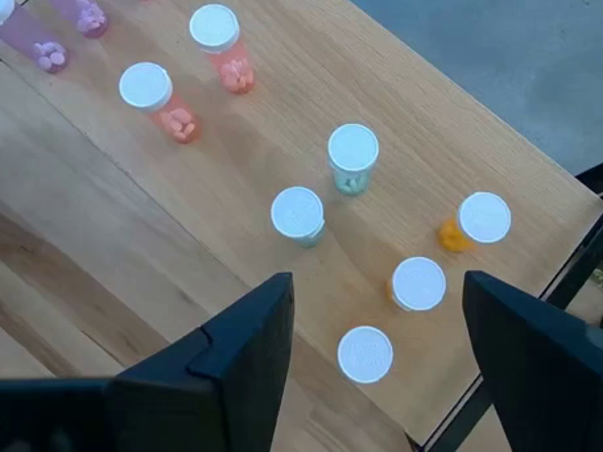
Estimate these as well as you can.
Input: How wide is the white cap at column 364, row 352, so I know how far to open the claw?
Output: Just about 2.6 cm.
Input: The white cap at column 364, row 352 — depth?
Output: Roughly 20.4 cm.
